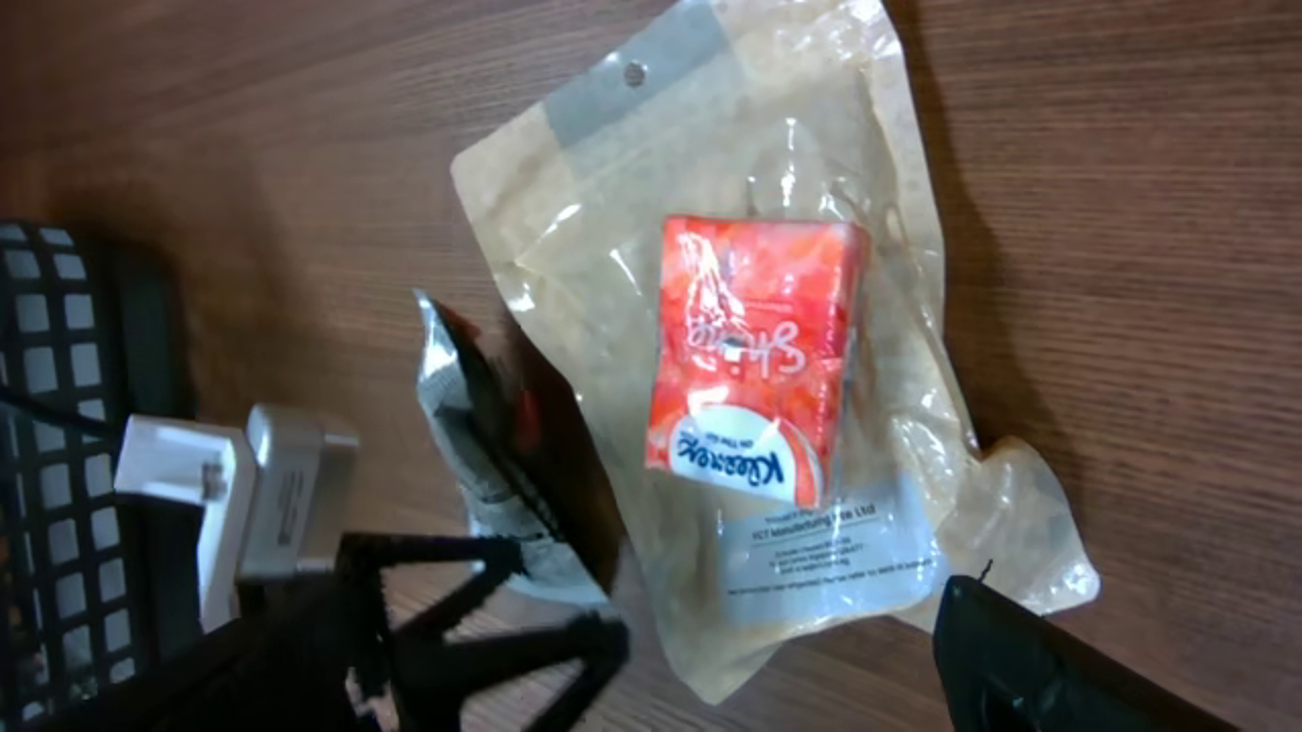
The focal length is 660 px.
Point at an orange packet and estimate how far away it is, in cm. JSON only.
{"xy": [757, 275], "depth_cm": 17.9}
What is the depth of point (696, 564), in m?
0.23
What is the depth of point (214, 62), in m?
0.38
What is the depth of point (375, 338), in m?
0.34
